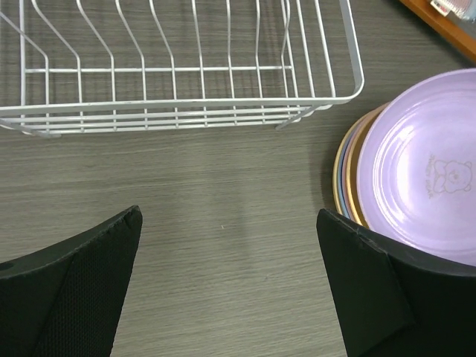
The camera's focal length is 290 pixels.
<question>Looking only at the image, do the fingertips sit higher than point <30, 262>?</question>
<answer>Yes.</answer>
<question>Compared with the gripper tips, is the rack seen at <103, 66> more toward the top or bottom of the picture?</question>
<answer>The rack seen at <103, 66> is nearer the top of the picture than the gripper tips.</answer>
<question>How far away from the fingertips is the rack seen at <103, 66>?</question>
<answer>Approximately 25.4 cm.</answer>
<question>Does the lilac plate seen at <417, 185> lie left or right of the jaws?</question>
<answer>That's right.</answer>
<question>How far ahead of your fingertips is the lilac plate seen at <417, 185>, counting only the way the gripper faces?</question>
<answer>About 10.1 cm along the axis.</answer>
